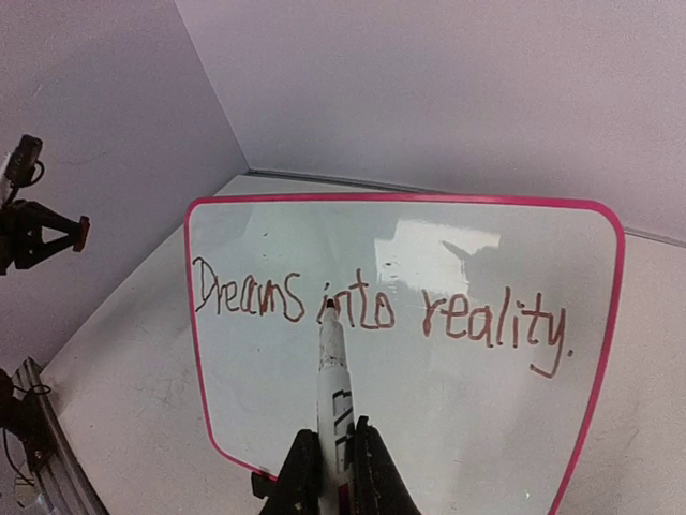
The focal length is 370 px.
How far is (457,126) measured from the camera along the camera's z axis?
0.560 m

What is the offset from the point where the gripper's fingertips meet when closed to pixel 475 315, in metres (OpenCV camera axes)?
(0.086, -0.016, 0.126)

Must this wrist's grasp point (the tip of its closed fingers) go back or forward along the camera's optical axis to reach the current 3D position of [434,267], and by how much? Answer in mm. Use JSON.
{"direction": "forward", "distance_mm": 134}

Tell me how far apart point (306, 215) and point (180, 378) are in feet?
1.233

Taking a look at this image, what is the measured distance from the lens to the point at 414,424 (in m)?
0.250

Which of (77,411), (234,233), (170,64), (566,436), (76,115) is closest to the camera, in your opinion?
(566,436)

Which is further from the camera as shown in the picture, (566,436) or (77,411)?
(77,411)

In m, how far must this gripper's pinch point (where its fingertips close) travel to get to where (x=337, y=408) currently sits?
0.011

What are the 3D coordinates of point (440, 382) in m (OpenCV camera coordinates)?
(0.072, 0.084, 0.237)

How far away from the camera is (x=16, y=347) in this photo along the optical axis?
0.569m

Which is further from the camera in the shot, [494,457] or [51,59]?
[51,59]

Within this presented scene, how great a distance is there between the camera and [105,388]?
52.1 cm

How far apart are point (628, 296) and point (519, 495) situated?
31.1cm

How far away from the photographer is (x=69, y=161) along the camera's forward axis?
0.610 metres

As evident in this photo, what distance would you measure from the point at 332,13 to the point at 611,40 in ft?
1.407

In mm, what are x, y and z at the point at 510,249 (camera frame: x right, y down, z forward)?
(105, -6, 204)

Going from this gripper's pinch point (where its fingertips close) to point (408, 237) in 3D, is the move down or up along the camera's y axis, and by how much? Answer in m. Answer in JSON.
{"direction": "up", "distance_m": 0.065}

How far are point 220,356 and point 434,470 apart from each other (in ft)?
0.708

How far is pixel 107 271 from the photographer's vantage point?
2.403 feet

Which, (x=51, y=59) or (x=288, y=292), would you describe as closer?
(x=288, y=292)

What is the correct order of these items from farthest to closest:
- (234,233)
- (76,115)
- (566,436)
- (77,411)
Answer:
(76,115) > (77,411) > (234,233) > (566,436)

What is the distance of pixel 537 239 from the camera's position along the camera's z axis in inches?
7.71

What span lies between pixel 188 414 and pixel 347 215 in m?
0.375

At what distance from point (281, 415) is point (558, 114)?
520 millimetres

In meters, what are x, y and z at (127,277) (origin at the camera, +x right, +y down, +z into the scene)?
(-0.489, 0.042, 0.775)

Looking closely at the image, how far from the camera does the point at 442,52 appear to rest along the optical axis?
1.567 ft

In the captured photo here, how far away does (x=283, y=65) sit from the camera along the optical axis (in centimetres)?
67.3
